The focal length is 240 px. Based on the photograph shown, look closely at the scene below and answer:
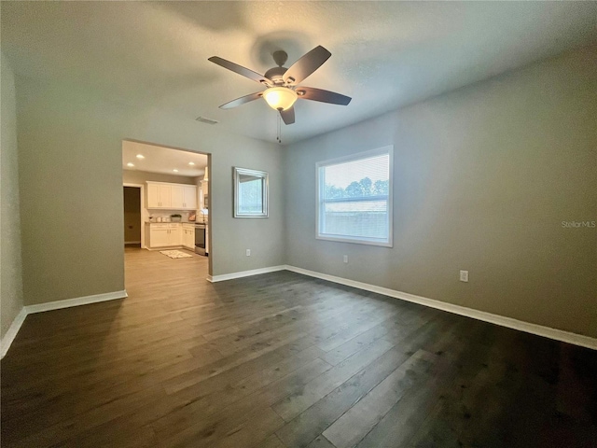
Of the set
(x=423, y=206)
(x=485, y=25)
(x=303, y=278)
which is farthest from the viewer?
(x=303, y=278)

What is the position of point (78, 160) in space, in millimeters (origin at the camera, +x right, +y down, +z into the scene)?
(-2716, -790, 2947)

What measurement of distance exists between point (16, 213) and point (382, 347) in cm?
389

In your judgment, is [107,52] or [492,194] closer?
[107,52]

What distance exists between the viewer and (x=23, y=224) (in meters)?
2.64

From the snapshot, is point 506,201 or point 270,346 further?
point 506,201

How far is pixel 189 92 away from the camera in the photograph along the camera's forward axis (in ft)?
9.48

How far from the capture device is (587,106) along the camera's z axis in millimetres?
2062

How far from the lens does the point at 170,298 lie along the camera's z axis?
10.7ft

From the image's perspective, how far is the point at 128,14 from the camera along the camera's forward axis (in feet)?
5.75

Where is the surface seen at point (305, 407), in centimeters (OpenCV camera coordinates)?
(4, 107, 140)

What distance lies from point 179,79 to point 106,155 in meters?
1.48

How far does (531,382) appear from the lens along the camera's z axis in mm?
1608

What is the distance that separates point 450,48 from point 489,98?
0.87m

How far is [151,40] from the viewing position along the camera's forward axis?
2.01 meters

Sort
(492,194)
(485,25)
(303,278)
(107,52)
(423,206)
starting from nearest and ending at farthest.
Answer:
1. (485,25)
2. (107,52)
3. (492,194)
4. (423,206)
5. (303,278)

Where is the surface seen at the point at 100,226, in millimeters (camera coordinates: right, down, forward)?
(-2579, 30, 3102)

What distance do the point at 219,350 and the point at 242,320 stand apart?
575 millimetres

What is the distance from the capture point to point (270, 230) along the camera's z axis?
193 inches

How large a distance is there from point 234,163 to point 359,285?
302 cm

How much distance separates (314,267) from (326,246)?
493 millimetres

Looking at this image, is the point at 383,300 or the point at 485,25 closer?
the point at 485,25

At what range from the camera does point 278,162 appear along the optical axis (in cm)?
498
